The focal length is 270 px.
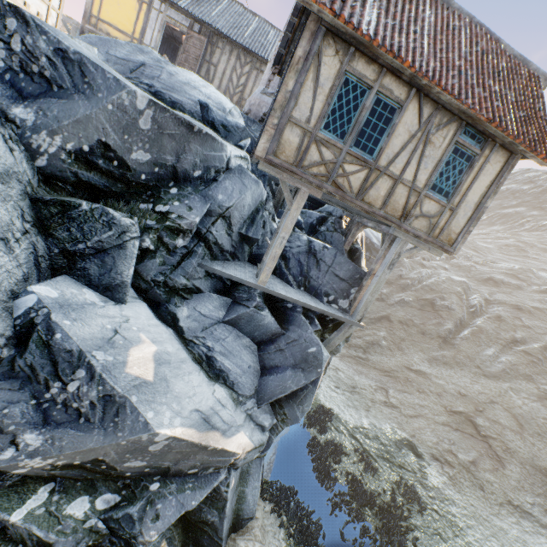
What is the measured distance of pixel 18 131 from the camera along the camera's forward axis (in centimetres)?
413

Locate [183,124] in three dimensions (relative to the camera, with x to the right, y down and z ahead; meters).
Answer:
(-1.90, -3.15, 5.78)

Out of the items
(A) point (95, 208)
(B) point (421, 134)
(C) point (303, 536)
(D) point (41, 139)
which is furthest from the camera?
(C) point (303, 536)

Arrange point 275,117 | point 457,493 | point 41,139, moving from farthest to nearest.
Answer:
point 457,493 → point 275,117 → point 41,139

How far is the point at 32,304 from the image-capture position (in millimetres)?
3951

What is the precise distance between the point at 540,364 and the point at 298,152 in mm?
27632

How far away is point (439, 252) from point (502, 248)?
60828mm

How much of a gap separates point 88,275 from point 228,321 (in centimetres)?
378

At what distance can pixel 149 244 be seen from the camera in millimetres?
6211

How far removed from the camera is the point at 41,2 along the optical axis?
8.31 metres

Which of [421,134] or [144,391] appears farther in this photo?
[421,134]

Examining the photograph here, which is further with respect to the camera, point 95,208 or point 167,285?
point 167,285

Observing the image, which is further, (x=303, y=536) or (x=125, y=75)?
(x=303, y=536)

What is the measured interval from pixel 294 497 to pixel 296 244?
30.1ft

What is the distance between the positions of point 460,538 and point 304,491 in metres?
6.40

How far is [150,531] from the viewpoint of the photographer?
5344 millimetres

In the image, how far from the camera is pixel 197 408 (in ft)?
18.8

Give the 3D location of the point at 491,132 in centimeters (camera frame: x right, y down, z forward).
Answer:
(540, -351, 679)

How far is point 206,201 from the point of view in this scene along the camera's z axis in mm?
6918

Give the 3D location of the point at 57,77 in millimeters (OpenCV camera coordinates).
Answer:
(-3338, -3034, 4230)

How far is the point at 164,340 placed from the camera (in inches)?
235

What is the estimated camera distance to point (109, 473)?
5.11 meters

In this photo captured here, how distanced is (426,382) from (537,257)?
166 feet
